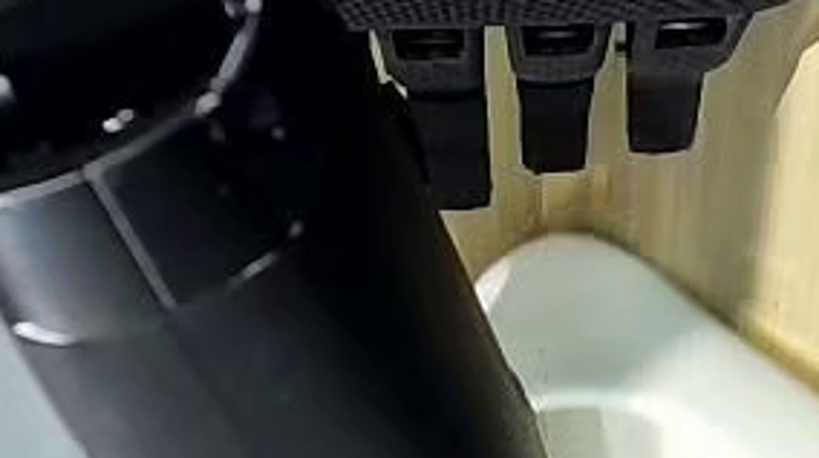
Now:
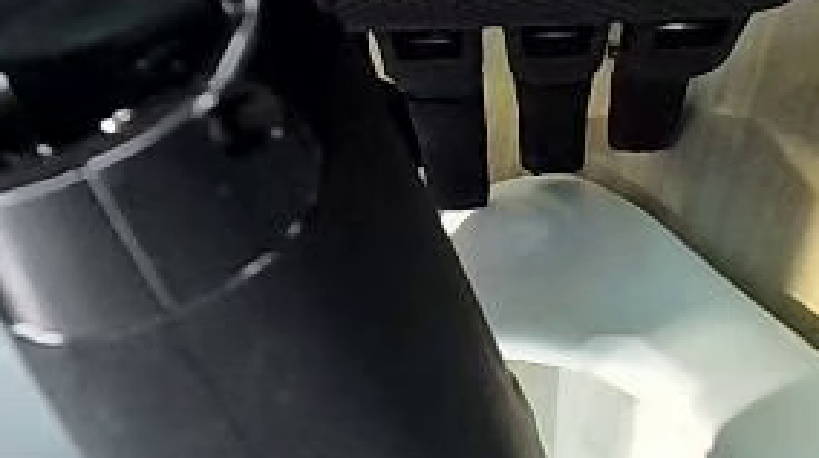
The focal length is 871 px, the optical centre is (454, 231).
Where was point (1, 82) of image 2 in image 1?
on the gripper
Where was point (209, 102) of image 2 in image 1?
on the gripper
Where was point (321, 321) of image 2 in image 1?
on the gripper
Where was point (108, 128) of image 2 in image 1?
on the gripper
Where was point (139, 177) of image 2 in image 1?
on the gripper
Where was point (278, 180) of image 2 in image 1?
on the gripper
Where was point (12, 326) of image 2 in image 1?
on the gripper
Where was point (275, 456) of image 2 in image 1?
on the gripper
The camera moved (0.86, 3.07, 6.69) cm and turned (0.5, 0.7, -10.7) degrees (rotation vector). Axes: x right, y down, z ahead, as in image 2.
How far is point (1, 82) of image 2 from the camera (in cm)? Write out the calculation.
Match in image 1: it moves with the camera, so can't triangulate
Estimated depth ≈ 6.0 cm
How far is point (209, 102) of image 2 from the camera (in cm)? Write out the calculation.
Match in image 1: it moves with the camera, so can't triangulate
Estimated depth ≈ 5.4 cm
